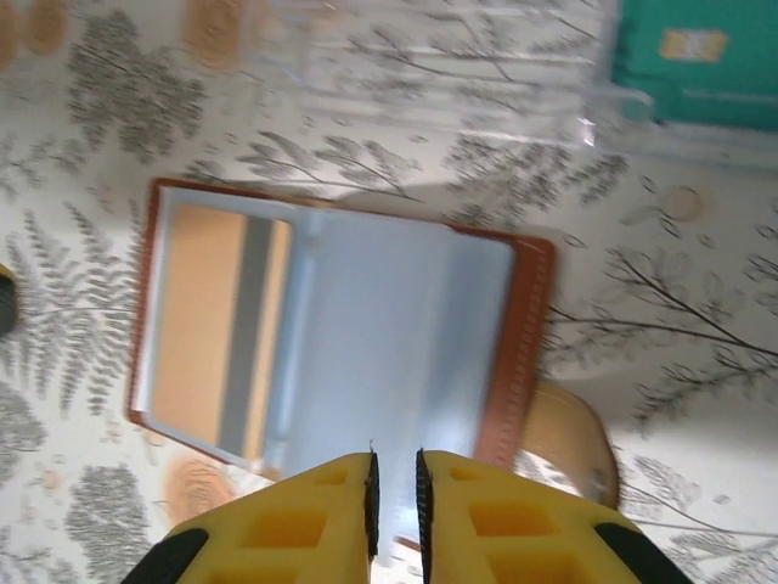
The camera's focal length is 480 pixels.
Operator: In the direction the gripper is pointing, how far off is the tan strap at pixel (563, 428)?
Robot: 37 millimetres
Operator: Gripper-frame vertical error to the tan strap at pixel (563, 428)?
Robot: 22 millimetres down
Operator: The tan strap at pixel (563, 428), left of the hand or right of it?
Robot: right
